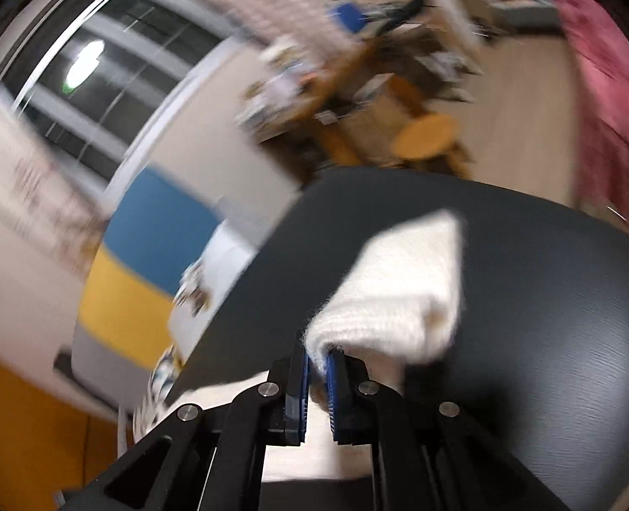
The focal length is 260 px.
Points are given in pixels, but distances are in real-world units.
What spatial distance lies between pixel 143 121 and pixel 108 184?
371mm

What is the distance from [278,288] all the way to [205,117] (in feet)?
3.641

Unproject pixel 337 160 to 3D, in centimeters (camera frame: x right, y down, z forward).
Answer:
(8.1, -34.2, 89.5)

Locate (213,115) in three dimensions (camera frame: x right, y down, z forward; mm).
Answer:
(-488, -688, 1071)

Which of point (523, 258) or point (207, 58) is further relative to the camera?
point (207, 58)

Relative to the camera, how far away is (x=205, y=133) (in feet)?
3.557

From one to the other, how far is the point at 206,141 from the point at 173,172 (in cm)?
22.1

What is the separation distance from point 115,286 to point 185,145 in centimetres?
72.2

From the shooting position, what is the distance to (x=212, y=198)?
121.2 cm

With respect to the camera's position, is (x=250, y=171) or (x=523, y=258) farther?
(x=250, y=171)

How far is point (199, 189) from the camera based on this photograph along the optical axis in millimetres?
1172

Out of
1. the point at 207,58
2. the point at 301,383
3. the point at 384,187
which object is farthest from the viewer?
the point at 207,58

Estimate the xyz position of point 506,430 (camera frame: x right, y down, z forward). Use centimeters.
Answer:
(12.0, 10.6, 10.0)

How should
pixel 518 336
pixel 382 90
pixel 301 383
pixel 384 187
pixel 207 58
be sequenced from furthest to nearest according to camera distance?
pixel 207 58 → pixel 382 90 → pixel 384 187 → pixel 518 336 → pixel 301 383

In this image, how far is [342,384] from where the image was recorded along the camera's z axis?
0.264 feet

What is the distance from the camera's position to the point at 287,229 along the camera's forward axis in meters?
0.438

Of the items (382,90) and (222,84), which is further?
(222,84)

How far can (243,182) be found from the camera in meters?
1.240

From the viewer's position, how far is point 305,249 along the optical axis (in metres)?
0.367

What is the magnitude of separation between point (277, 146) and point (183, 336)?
968 millimetres

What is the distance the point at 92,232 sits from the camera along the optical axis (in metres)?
0.864

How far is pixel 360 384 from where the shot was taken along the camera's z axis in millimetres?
79

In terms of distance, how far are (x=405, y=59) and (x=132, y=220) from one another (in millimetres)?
1459
